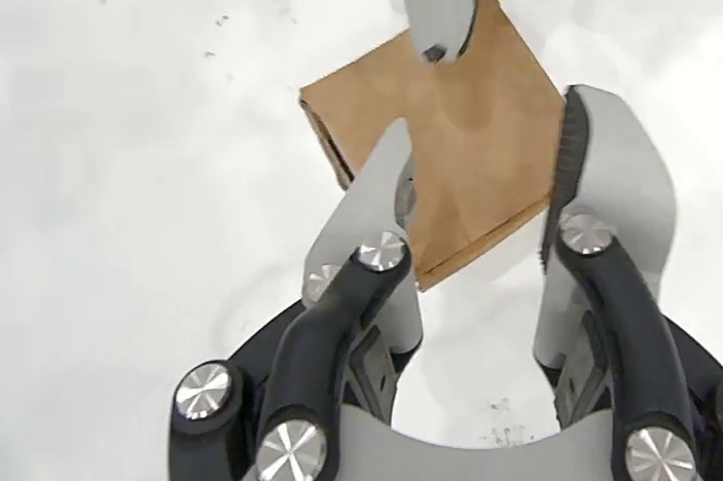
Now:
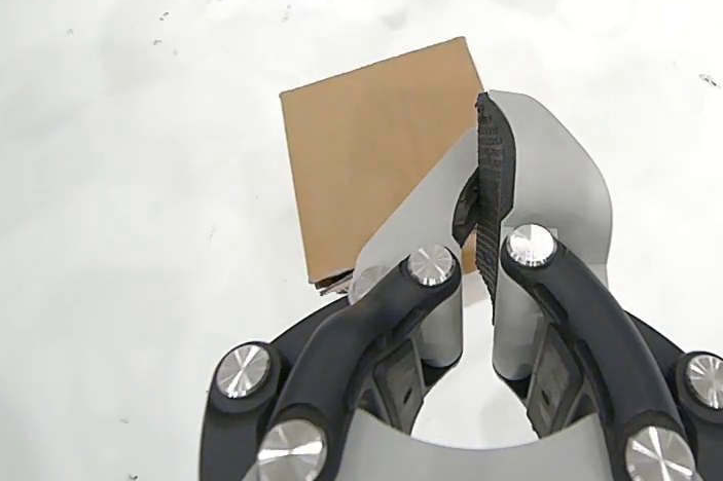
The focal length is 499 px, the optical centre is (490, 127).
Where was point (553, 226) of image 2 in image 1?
moved
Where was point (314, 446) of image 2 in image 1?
on the gripper
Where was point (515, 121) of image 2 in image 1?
moved
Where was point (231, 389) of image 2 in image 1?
on the gripper
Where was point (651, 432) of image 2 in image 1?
on the gripper
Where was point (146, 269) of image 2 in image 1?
[168, 347]
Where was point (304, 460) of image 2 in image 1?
on the gripper
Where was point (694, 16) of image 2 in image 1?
out of view
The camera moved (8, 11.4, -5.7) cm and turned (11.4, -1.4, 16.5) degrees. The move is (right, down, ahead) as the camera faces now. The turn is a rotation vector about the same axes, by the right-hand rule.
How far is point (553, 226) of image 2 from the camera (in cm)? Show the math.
In image 1: it moved, so can't triangulate
Depth by eye ≈ 9.2 cm
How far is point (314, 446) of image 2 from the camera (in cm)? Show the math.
In image 1: it moves with the camera, so can't triangulate
Depth by eye ≈ 5.9 cm
